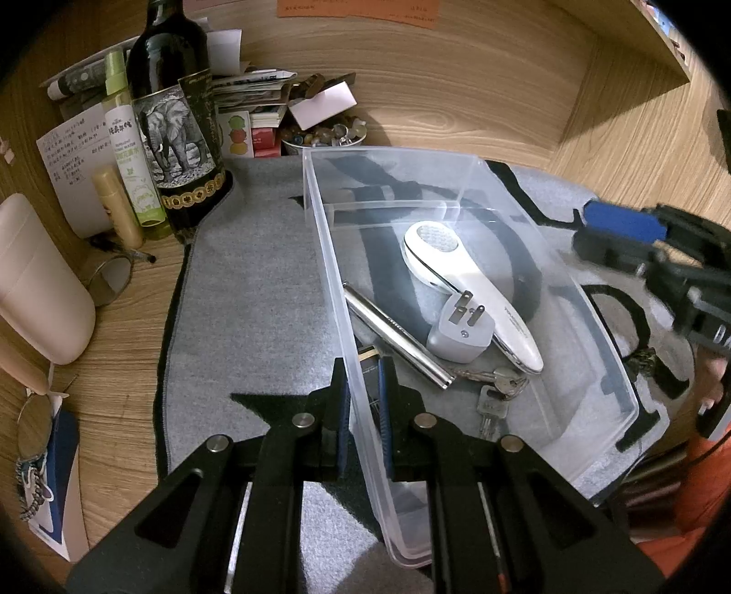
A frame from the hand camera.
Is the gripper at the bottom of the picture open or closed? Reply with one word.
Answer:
Open
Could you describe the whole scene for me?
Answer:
A clear plastic bin sits on a grey mat with black markings, on a wooden surface, and holds a white handheld device, a plug adapter, a silver tube and some keys. Bottles, papers and a bowl of small items are gathered along the back and left side. Black gripper jaws reach in from the bottom, and another black gripper with a blue part is at the right.
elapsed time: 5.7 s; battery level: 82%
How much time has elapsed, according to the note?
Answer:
The elapsed time is 5.7 s.
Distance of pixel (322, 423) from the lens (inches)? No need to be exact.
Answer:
The camera sees pixel (322, 423) at a depth of 3 inches.
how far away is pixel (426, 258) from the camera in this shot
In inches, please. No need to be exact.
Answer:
In this image, the depth of pixel (426, 258) is roughly 8 inches.
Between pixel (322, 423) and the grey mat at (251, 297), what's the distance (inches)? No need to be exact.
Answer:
The vector from pixel (322, 423) to the grey mat at (251, 297) has a length of 6 inches.
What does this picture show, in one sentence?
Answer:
It shows a gripper's view of a wooden tabletop where a clear container of small everyday items rests on a grey mat, with bottles and papers around it.
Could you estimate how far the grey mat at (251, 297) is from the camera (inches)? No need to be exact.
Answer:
From where the picture was taken, the grey mat at (251, 297) is about 8 inches away.
